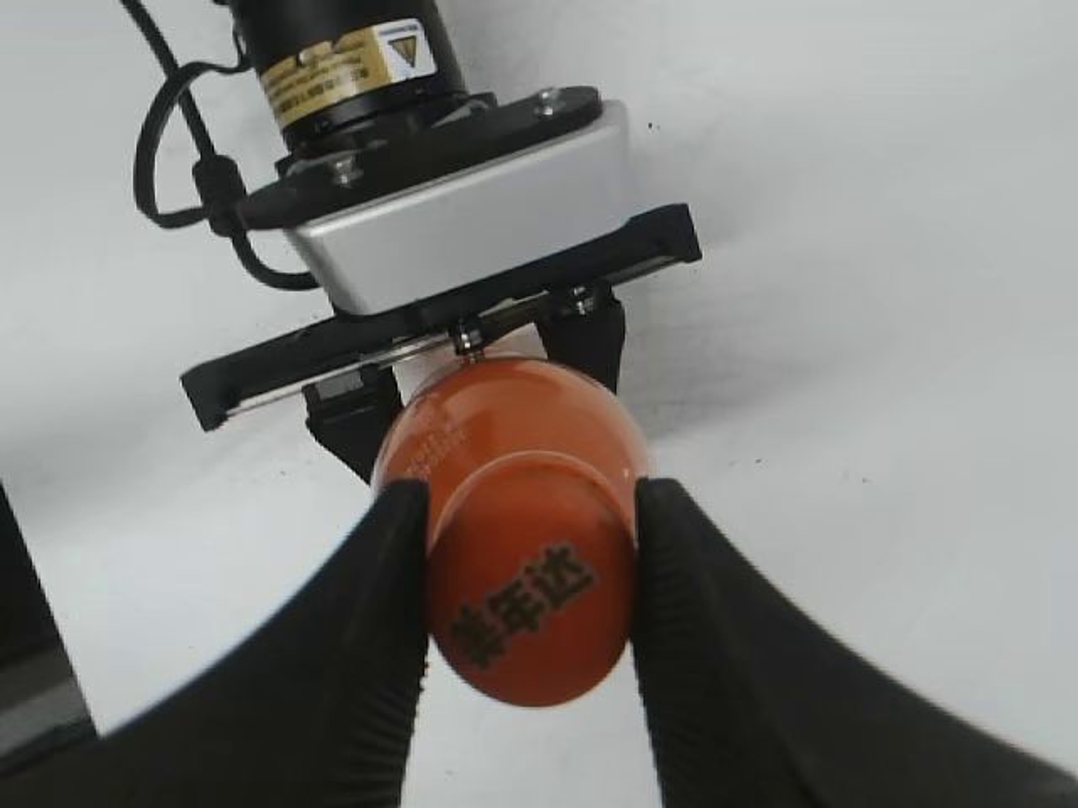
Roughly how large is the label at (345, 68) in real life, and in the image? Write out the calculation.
Physical span ≈ 4.7 cm
Endpoints: (268, 96), (427, 40)
Span in the image = √((427 − 268)² + (96 − 40)²) = 169 px
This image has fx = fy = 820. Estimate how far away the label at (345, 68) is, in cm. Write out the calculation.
Distance = focal length × physical span ÷ span in the image = 820 × 4.7 ÷ 169 = 22.8 cm
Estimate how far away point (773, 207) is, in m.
0.353
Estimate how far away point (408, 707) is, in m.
0.101
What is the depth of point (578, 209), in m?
0.172
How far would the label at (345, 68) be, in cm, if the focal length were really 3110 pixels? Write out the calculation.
Distance = focal length × physical span ÷ span in the image = 3110 × 4.7 ÷ 169 = 86.5 cm
